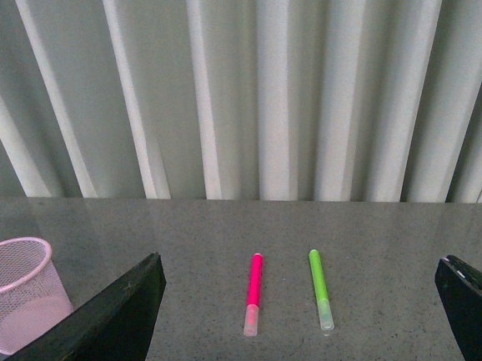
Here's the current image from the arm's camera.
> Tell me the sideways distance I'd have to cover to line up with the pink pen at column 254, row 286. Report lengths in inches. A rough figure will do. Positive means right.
-1
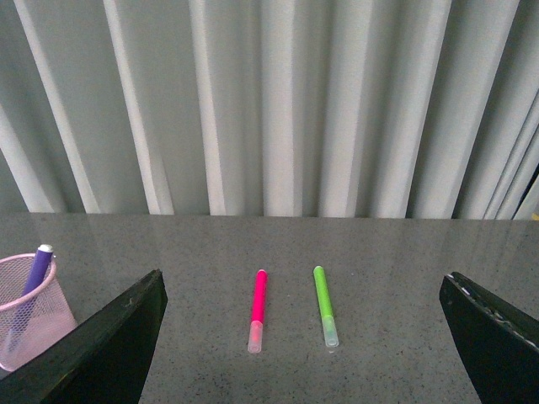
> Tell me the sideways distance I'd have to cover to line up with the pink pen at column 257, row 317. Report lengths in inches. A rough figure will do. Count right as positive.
-1
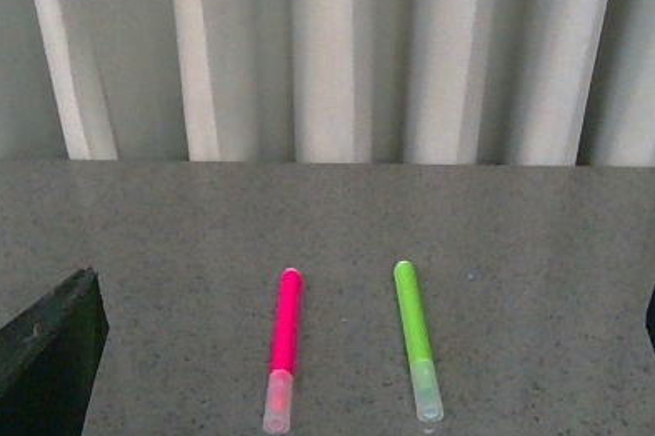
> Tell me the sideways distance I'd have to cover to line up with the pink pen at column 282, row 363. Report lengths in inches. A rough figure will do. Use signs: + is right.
-1
